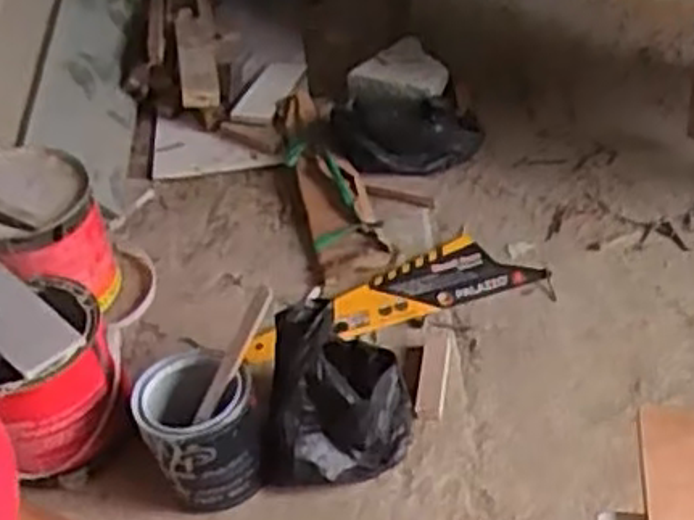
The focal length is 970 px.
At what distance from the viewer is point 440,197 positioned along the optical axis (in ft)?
4.16

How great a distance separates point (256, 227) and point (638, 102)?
1.931 feet

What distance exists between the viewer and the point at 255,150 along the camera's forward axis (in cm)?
138.2

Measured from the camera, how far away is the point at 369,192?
4.200 feet

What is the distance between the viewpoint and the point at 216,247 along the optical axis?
127.0 cm

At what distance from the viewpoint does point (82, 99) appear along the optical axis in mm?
1390

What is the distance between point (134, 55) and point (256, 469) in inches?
31.55

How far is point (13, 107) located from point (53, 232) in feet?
1.01

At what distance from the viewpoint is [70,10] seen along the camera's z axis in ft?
4.69

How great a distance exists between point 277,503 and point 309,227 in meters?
0.40

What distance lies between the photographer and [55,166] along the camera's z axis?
1.17m

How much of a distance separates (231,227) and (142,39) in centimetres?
45.6

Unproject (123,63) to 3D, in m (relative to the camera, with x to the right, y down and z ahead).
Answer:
(-0.320, -0.289, 1.506)

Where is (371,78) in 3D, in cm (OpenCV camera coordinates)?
(4.0, -25.6, 138.1)

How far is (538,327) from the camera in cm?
109.5

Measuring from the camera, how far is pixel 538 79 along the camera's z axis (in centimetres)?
146.6

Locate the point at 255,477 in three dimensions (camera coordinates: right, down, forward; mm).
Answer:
(-84, 212, 961)
